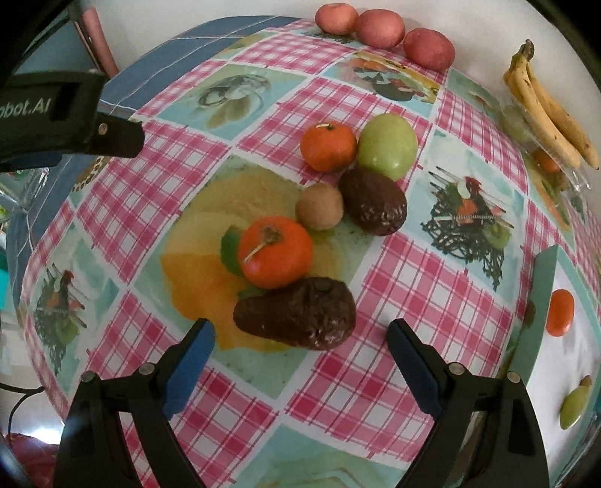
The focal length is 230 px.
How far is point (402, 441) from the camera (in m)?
0.093
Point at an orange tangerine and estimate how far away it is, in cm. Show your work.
Location: (275, 252)
Edges: (240, 268), (308, 234)
Span in pixels = sqrt((308 - 240)^2 + (268 - 234)^2) = 76 px
Real span ≈ 3.5 cm
Depth = focal length * real span / span in pixels = 230 * 3.5 / 76 = 10.6 cm
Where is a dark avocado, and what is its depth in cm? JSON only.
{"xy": [297, 314], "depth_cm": 9.2}
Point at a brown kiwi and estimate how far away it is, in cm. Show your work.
Location: (319, 207)
Edges: (319, 182), (319, 231)
Span in pixels = 231 - 182 = 49 px
Real span ≈ 2.6 cm
Depth = focal length * real span / span in pixels = 230 * 2.6 / 49 = 12.2 cm
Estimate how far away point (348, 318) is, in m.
0.092
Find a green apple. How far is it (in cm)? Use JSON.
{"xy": [388, 146], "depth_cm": 11.3}
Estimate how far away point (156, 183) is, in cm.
14.3
